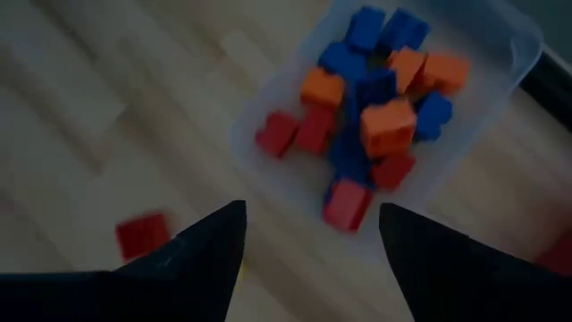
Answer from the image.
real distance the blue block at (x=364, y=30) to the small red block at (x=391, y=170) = 11 centimeters
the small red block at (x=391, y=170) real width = 2 centimeters
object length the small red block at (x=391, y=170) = 3 centimeters
